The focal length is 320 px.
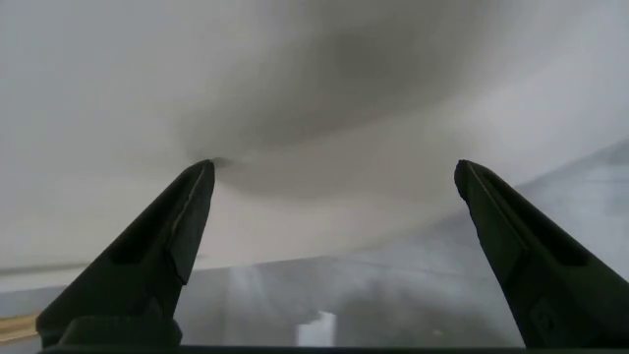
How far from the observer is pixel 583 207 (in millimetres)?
506

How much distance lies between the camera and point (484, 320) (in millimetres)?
560

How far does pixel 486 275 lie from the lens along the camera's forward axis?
565 millimetres

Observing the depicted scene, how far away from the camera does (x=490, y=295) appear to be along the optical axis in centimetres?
55.9

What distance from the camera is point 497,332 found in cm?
54.3

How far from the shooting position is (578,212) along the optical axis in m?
0.509

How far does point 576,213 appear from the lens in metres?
0.510

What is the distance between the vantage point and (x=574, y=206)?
1.682 feet

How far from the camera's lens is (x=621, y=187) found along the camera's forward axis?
0.486 meters
